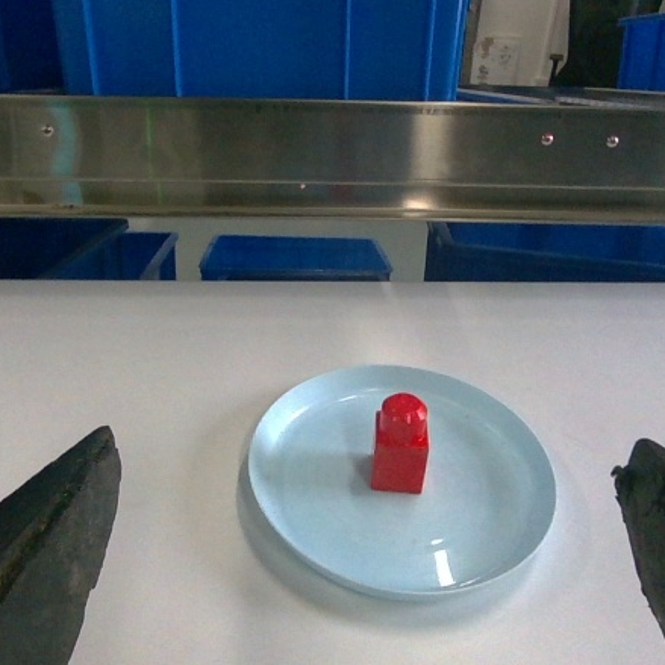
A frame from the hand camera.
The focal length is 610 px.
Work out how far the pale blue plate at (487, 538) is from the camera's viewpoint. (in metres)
0.335 m
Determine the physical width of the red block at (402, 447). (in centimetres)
3.1 cm
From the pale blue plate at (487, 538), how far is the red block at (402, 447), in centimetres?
6.7 cm
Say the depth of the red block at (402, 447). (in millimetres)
346 mm
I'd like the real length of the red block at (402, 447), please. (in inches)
2.4 in
